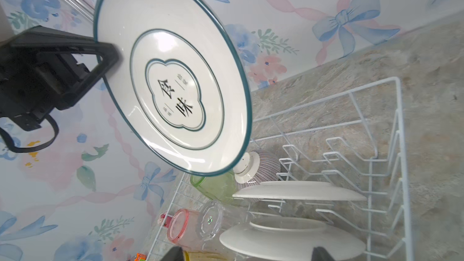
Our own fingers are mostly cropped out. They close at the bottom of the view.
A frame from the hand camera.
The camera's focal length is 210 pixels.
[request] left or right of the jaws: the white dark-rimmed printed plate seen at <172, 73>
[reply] Confirmed: left.
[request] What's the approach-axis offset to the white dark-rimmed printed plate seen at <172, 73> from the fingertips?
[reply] Approximately 5.2 in.
